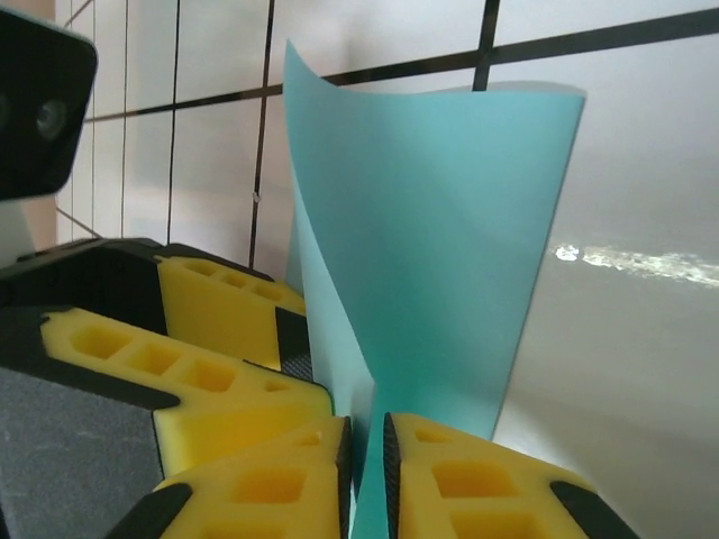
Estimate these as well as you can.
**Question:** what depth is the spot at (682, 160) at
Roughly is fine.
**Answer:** 7 cm.

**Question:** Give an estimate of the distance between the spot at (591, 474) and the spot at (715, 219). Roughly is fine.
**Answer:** 5 cm.

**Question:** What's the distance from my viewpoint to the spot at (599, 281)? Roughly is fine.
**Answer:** 8 cm.

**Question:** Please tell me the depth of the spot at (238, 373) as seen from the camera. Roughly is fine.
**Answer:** 10 cm.

